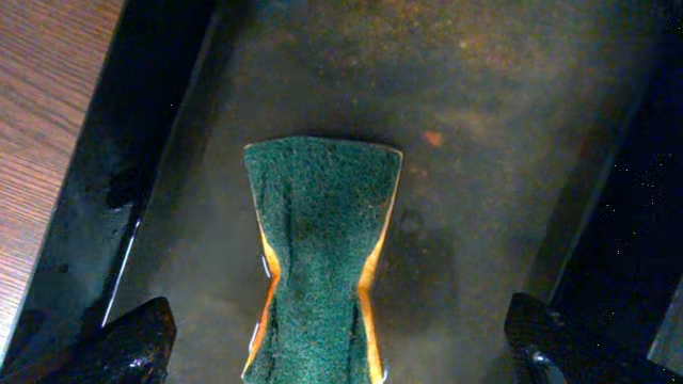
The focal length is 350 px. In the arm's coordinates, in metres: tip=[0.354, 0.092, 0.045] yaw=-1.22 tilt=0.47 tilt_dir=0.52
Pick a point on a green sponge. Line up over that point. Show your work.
Green sponge: pixel (323, 180)
Where the gripper would land: (347, 286)
Gap right in the picture ≈ -0.009 m
Gap up in the picture ≈ 0.039 m
Picture right, in the arm's axes = (cos(yaw), sin(yaw)) = (cos(-1.22), sin(-1.22)) = (0.344, -0.939)
Picture up, in the arm's axes = (-sin(yaw), cos(yaw)) = (0.939, 0.344)
Move = gap right × picture right + gap up × picture up = -0.009 × (0.344, -0.939) + 0.039 × (0.939, 0.344) = (0.034, 0.022) m
New position = tip + move = (0.354, 0.092) + (0.034, 0.022) = (0.388, 0.114) m
Length of the move = √(0.034² + 0.022²) = 0.040 m
Lined up to begin with (within 0.02 m)? 0.040 ≥ 0.02, so no
